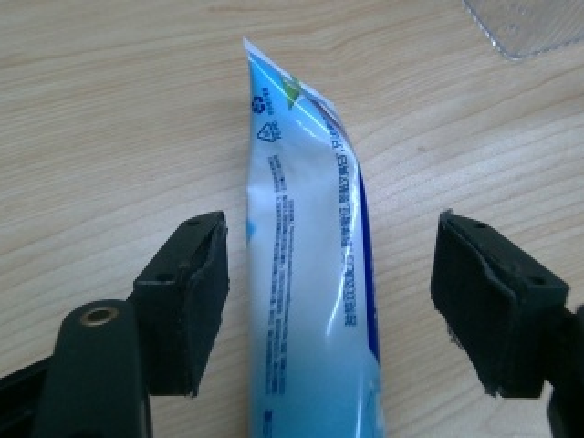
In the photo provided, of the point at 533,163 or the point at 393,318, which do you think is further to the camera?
the point at 533,163

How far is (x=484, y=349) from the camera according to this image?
0.077 metres

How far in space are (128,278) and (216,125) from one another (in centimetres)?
7.8

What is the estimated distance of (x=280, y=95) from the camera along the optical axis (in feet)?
0.468

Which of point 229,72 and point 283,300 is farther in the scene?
point 229,72

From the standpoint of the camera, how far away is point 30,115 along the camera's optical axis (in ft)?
0.613

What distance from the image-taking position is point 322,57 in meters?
0.199

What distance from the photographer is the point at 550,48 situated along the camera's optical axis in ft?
0.651

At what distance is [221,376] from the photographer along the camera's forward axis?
5.67 inches

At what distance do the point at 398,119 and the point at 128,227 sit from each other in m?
0.130

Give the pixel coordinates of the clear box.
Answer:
(566, 24)

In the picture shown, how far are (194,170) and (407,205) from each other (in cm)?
9.4

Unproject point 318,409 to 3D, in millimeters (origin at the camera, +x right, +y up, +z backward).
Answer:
(7, -53, -109)

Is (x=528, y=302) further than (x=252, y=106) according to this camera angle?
No

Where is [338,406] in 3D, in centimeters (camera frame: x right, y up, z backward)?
(1.3, -5.1, -10.8)

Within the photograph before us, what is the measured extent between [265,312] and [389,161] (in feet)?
0.297

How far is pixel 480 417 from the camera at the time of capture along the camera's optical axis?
0.454 ft

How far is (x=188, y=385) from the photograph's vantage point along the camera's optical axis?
73 mm
